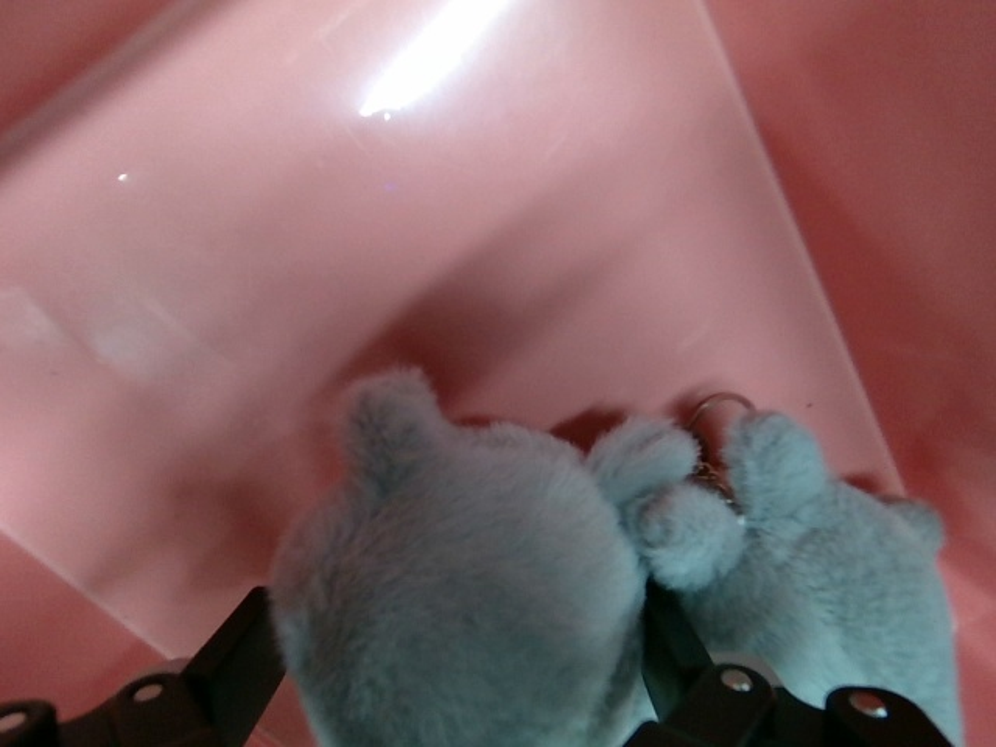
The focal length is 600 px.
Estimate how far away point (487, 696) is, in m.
0.111
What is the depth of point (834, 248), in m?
0.145
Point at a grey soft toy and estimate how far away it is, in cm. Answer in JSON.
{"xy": [817, 582], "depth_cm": 13.1}
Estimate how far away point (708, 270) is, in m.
0.159
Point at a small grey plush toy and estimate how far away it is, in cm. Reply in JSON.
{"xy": [458, 592], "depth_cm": 11.6}
